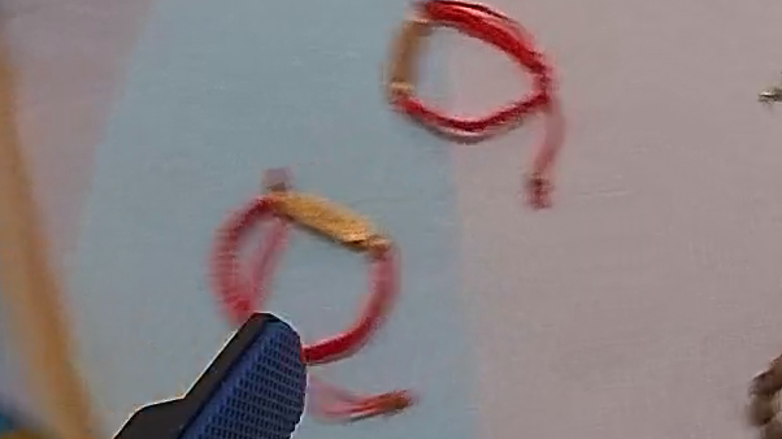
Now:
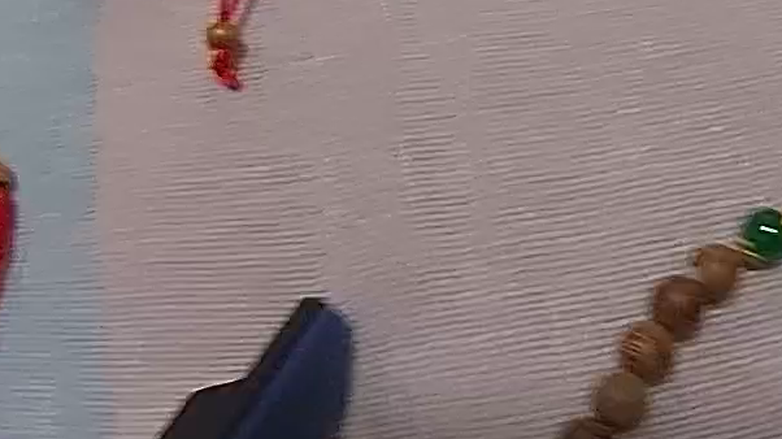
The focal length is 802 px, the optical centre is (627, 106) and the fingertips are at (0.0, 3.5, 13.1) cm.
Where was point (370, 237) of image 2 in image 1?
[638, 287]
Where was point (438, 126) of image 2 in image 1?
[666, 236]
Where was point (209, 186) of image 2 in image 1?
[538, 257]
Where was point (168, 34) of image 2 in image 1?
[498, 174]
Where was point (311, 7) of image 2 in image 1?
[585, 167]
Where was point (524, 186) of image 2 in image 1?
[717, 267]
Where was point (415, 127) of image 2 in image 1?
[653, 235]
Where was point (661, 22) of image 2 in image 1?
[777, 191]
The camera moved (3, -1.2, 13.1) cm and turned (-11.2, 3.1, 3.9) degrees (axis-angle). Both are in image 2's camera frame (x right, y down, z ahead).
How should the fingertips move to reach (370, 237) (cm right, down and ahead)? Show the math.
Same point in image 1: (638, 287)
Lens distortion: small
With the camera's turn undone = (638, 287) rotated by (11.2, -3.1, -3.9) degrees = (601, 128)
Parallax in x = 601 - 370 = 231 px
Pixels from centre = 601 - 627 = -26 px
Depth = (focal length * move right - pixels from centre * move ahead) / parallax = (802 * 3 - (-26) * 13.1) / 231 = (2406 - (-340.6)) / 231 = 2746.6 / 231 = 11.9 cm
Right of the camera ≈ -4.0 cm
Down from the camera ≈ 2.0 cm
From the fingertips = (right, down, depth) - fingertips = (-4.0, 2.0, 11.9) - (0.0, 3.5, 13.1) = (-4.0, -1.5, -1.2) cm
Is that point where the fingertips would close? maybe
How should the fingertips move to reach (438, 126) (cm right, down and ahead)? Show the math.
Same point in image 1: (666, 236)
Lens distortion: small
With the camera's turn undone = (666, 236) rotated by (11.2, -3.1, -3.9) degrees = (626, 77)
Parallax in x = 626 - 438 = 188 px
Pixels from centre = 626 - 627 = -1 px
Depth = (focal length * move right - pixels from centre * move ahead) / parallax = (802 * 3 - (-1) * 13.1) / 188 = (2406 - (-13.1)) / 188 = 2419.1 / 188 = 12.9 cm
Right of the camera = (x - centre x) * depth / focal length = (438 - 627) * 12.9 / 802 = -3.0 cm
Down from the camera = (y - centre y) * depth / focal length = (126 - 106) * 12.9 / 802 = 0.3 cm
From the fingertips = (right, down, depth) - fingertips = (-3.0, 0.3, 12.9) - (0.0, 3.5, 13.1) = (-3.0, -3.2, -0.2) cm
Is that point where the fingertips would close? no
